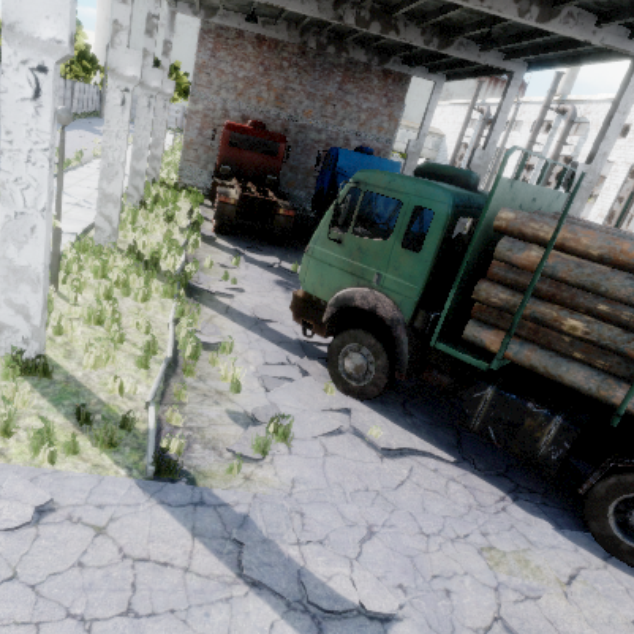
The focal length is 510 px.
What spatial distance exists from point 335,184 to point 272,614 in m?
20.0

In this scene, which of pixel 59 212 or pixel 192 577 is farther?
pixel 59 212

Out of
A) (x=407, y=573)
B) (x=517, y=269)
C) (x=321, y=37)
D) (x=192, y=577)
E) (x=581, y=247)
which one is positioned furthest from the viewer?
(x=321, y=37)

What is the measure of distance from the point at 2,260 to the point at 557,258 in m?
7.27

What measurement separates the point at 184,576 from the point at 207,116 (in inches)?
976

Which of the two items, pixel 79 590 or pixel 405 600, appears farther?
pixel 405 600

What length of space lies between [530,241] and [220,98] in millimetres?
22223

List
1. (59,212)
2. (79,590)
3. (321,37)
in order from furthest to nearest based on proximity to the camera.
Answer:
(321,37) → (59,212) → (79,590)

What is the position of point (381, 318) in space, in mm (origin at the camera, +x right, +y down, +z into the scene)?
(977, 58, 8272)

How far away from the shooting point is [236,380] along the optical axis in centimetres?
792

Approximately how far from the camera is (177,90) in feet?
264

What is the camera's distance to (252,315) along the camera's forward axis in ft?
37.9

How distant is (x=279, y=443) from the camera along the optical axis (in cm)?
701

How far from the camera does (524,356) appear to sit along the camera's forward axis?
6.97 metres

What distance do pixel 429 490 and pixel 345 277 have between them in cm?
362

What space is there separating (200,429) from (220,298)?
5.72 m

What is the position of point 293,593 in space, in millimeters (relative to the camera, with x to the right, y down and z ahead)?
(-241, 2675, 4701)

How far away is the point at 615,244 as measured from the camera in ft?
20.7

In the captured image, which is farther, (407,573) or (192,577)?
(407,573)

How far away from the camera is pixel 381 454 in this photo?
296 inches

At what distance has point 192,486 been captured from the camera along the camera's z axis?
567 centimetres

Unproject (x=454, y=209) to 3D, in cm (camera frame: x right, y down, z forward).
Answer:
(189, -149, 765)

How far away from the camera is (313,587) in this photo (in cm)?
478
